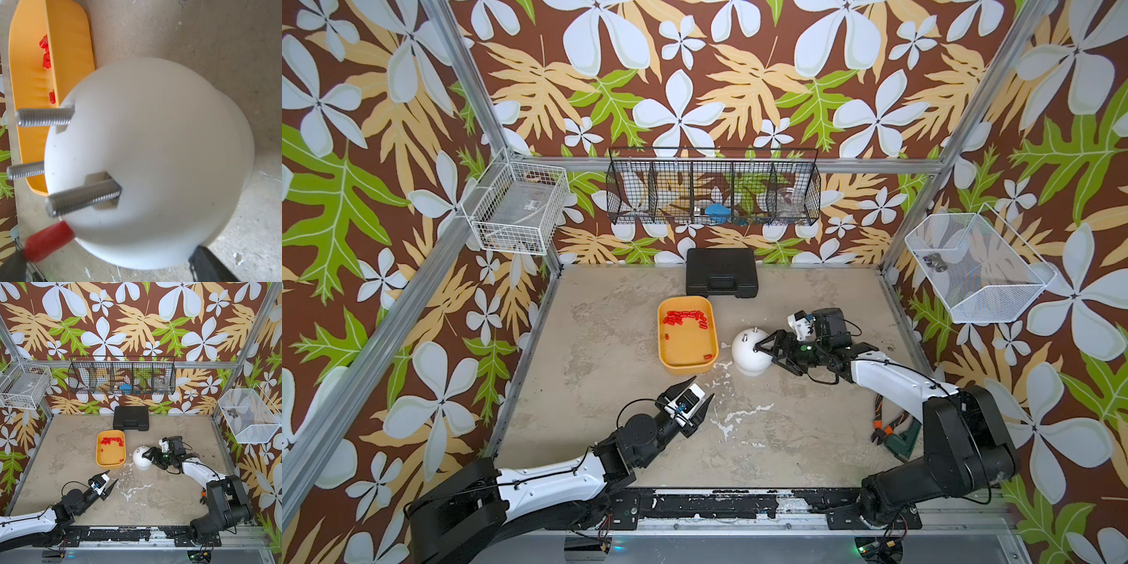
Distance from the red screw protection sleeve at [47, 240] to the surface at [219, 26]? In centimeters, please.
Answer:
17.0 centimeters
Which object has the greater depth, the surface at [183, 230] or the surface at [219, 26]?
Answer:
the surface at [219, 26]
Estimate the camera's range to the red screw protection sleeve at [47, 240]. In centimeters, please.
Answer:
9.0 centimeters
